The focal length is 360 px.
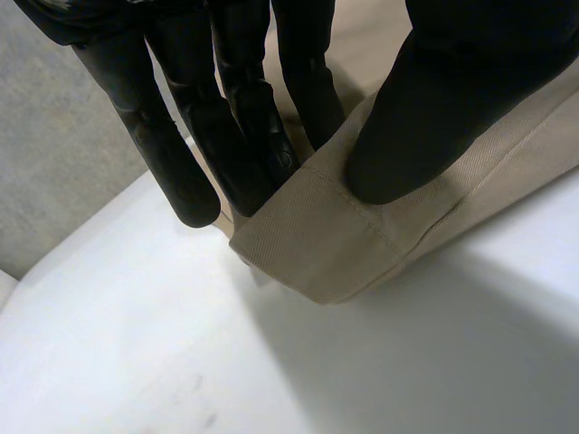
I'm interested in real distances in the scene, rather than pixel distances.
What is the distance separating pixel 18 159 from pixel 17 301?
235 mm

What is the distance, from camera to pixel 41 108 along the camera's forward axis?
57.9cm

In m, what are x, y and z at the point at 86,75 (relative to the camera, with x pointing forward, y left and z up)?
(0.589, 0.341, 0.242)

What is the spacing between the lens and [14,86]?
1.826 ft

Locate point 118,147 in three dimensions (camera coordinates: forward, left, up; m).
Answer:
(0.642, 0.311, 0.131)

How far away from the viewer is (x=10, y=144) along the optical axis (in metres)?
0.579

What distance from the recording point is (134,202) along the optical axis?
56.4cm

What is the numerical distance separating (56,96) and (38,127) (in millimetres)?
61

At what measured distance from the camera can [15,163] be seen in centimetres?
59.0

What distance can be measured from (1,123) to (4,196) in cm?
12.3

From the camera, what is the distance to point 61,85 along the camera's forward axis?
579 millimetres

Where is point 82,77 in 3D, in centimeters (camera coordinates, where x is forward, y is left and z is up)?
(58.7, 34.6, 23.8)

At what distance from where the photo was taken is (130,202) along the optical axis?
583 mm

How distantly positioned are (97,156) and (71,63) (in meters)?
0.154

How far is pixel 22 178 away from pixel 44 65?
0.192 m

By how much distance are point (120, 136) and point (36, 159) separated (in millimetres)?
140

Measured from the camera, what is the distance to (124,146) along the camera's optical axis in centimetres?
64.4

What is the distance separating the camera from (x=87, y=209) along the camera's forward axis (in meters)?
0.655
